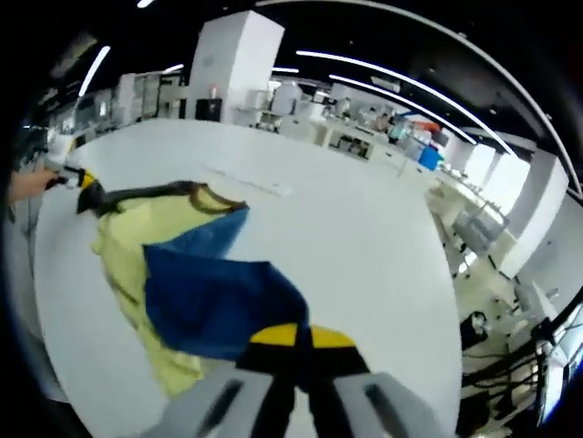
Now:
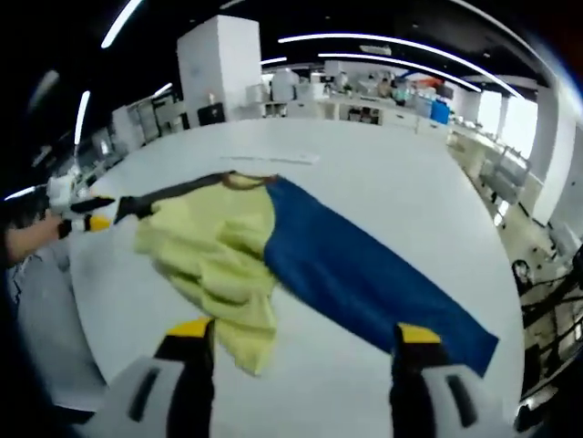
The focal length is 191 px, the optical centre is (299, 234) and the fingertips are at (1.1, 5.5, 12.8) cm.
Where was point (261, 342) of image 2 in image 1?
[185, 378]
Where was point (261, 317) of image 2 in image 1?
[188, 359]
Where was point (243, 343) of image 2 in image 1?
[170, 374]
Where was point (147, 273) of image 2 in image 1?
[96, 276]
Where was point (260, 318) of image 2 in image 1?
[187, 359]
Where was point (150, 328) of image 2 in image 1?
[90, 341]
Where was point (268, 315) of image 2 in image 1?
[194, 359]
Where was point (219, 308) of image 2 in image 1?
[153, 339]
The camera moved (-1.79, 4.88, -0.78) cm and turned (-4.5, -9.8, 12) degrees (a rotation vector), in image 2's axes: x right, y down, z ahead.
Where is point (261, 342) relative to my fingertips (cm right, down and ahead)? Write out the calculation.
Match in image 1: (185, 378)
Lens distortion: too large to triangulate
Depth by eye ≈ 15.9 cm
Right of the camera ≈ -3.7 cm
Down from the camera ≈ 10.4 cm
Offset = (right, down, depth) − fingertips = (-3.7, 10.4, 15.9) − (1.1, 5.5, 12.8) = (-4.8, 4.9, 3.1) cm
Between the fingers? no
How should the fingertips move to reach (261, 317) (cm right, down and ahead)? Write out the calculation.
Match in image 1: (188, 359)
Lens distortion: too large to triangulate
Depth by eye ≈ 17.2 cm
Right of the camera ≈ -3.7 cm
Down from the camera ≈ 8.1 cm
Offset = (right, down, depth) − fingertips = (-3.7, 8.1, 17.2) − (1.1, 5.5, 12.8) = (-4.8, 2.6, 4.4) cm
Between the fingers? no
